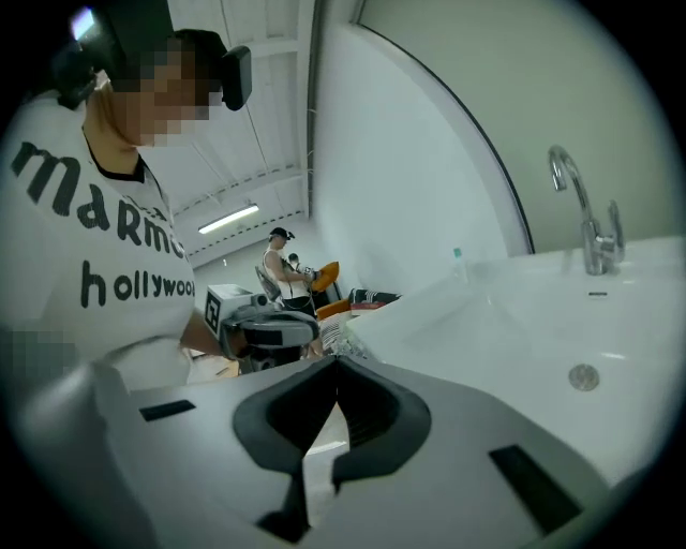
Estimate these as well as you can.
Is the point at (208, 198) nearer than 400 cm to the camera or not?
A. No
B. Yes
B
